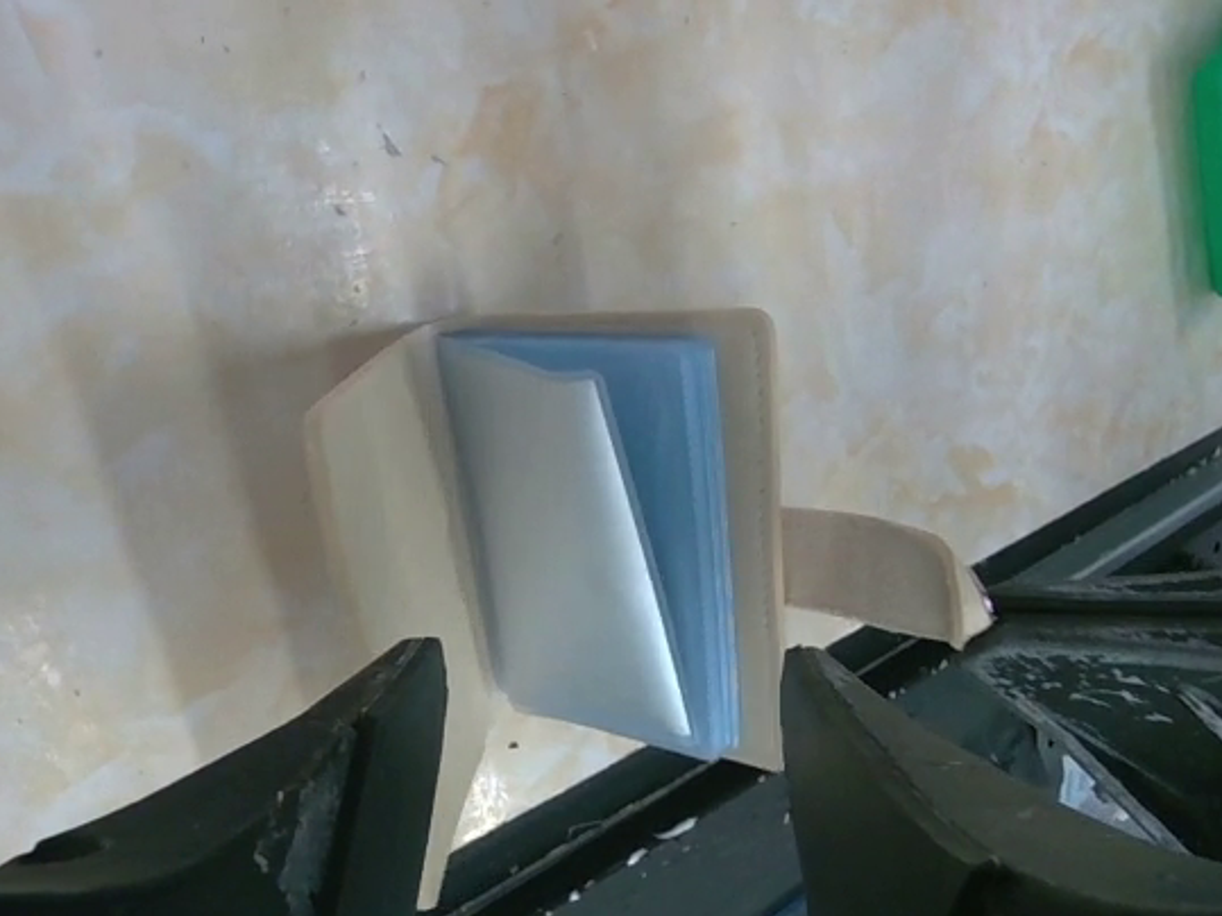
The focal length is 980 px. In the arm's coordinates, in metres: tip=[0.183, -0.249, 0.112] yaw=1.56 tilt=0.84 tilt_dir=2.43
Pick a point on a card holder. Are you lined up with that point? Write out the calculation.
Card holder: at (558, 527)
Spot straight below the gripper: (371, 546)
Offset right in the image: about 0.031 m
Offset up in the image: about 0.006 m
Image right, in the arm's axes = (cos(yaw), sin(yaw)) = (cos(1.56), sin(1.56)) = (0.011, 1.000)
Image up, in the arm's axes = (-sin(yaw), cos(yaw)) = (-1.000, 0.011)
Move = offset right * image right + offset up * image up = 0.031 * (0.011, 1.000) + 0.006 * (-1.000, 0.011) = (-0.006, 0.031) m
New position = tip + move = (0.183, -0.249) + (-0.006, 0.031) = (0.177, -0.218) m
Length of the move = sqrt((-0.006)^2 + 0.031^2) = 0.032 m
Lined up (within 0.02 m)? 0.032 >= 0.02, so no
